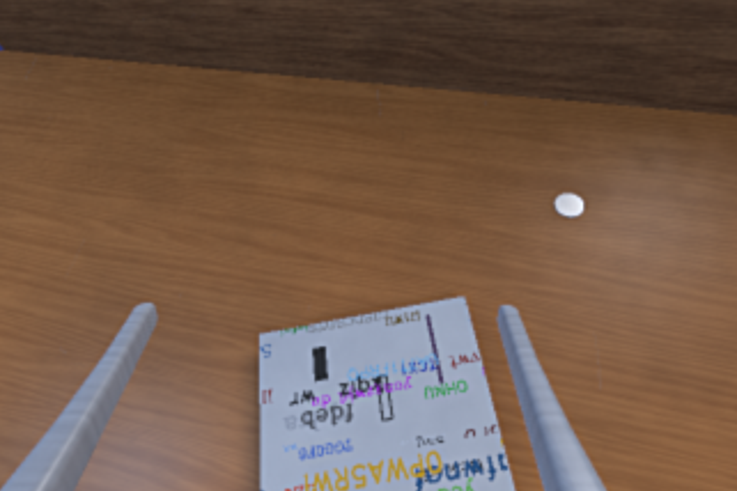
You're looking through the wrist camera. How would you move to aim straight at the book? No need to be exact.
Right 18 mm, then down 197 mm.
Which way, and how far, should the hand shift sideways to be centered on the coin? No need to be exact.
Right 156 mm.
How far forward must the end effector still travel before its fingertips come level with the book? No need to be exact.
80 mm.
